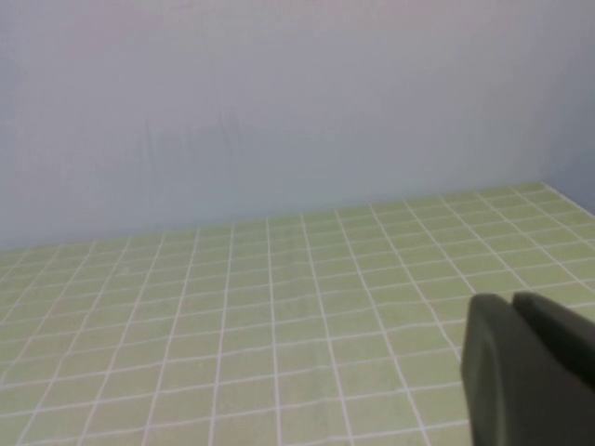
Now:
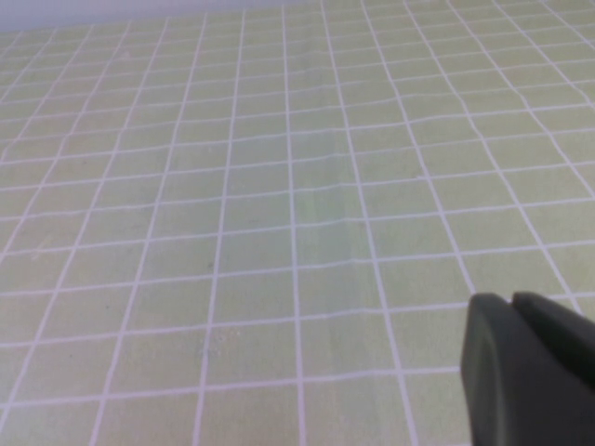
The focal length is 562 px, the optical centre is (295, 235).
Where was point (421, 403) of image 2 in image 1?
out of view
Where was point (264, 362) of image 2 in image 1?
out of view
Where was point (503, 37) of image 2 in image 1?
[464, 245]
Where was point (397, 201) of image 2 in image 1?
[379, 415]
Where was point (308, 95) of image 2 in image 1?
[291, 305]
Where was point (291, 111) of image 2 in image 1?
[276, 322]
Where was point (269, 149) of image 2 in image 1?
[256, 362]
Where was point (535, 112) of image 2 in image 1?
hidden
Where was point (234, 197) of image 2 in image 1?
[223, 416]
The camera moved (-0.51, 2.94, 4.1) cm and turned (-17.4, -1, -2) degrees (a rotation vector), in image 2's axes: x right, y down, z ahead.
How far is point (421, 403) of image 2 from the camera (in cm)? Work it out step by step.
Same point in image 1: out of view, so can't triangulate
Estimated depth ≈ 27.9 cm
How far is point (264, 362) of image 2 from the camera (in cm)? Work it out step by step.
Same point in image 1: out of view, so can't triangulate
Estimated depth ≈ 30.3 cm
